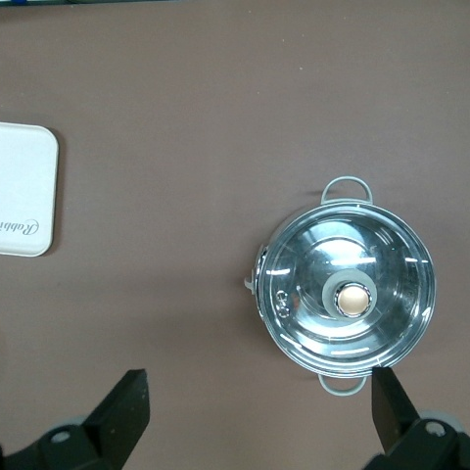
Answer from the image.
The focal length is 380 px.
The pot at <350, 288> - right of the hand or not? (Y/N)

Y.

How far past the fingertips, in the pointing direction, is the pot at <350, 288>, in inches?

12

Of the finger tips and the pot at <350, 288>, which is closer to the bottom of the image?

The finger tips.

